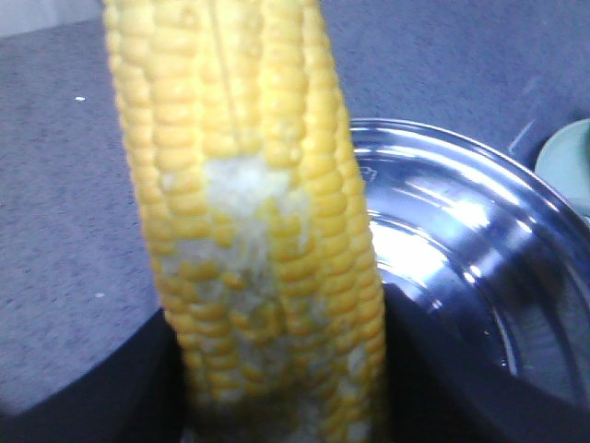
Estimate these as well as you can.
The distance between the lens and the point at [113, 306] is 13.4 inches.
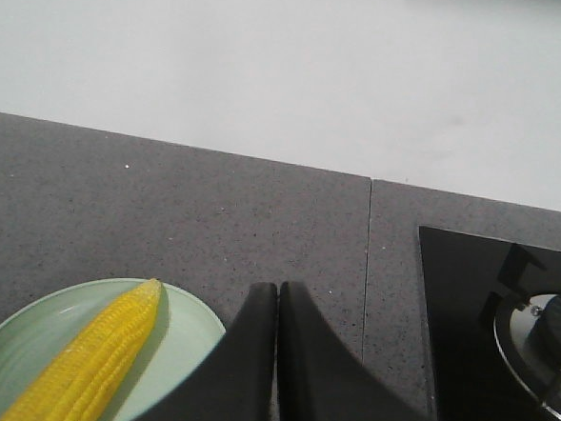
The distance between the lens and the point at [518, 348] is 16.8 inches.
